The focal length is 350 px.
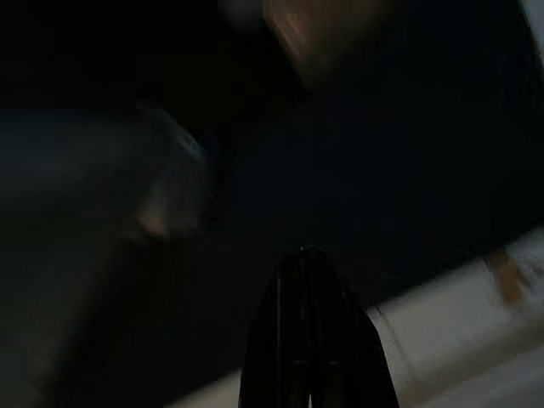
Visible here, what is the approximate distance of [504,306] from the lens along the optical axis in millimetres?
674

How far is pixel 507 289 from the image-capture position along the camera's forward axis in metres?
0.666

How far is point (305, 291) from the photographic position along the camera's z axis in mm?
81

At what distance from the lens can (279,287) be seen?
0.084 metres

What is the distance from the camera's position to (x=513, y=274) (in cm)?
66.0

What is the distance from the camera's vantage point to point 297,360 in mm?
67
